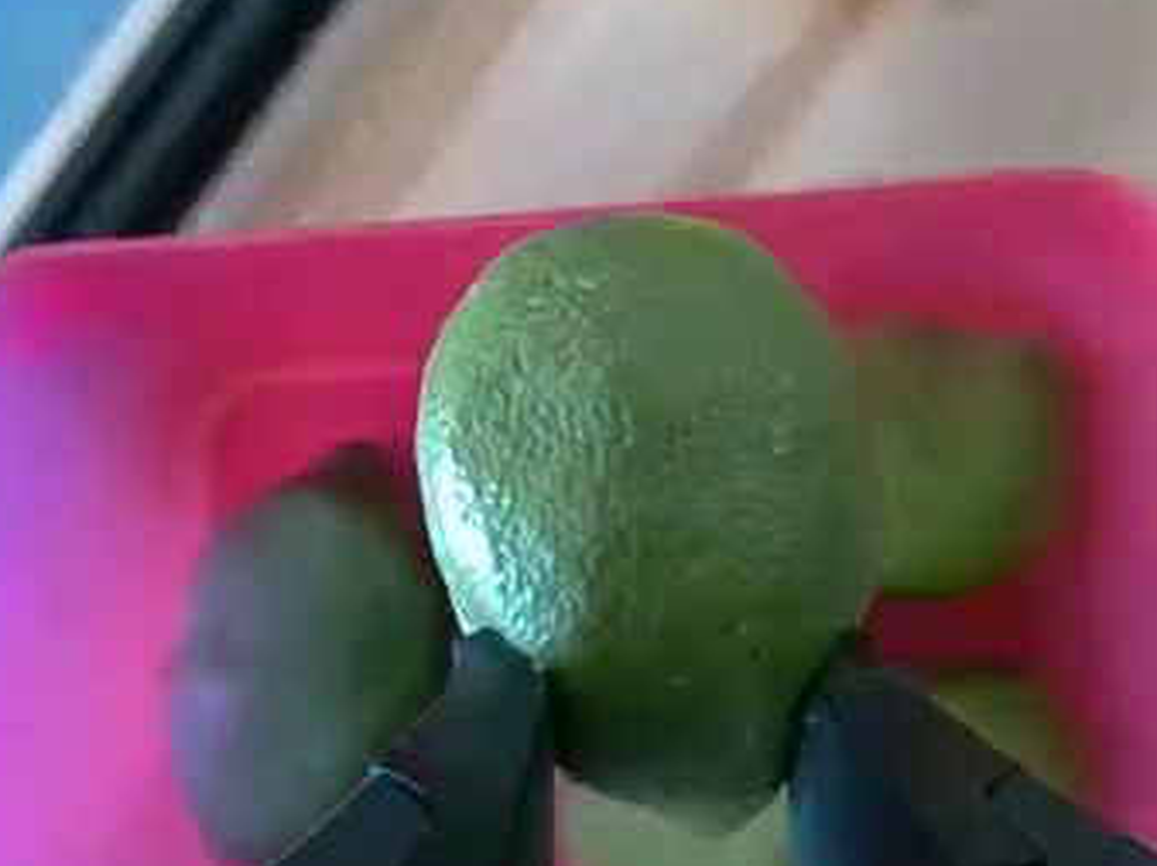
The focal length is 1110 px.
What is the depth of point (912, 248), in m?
0.16
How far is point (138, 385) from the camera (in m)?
0.21
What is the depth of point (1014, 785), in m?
0.07
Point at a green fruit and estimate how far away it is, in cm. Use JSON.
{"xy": [641, 433], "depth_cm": 9.3}
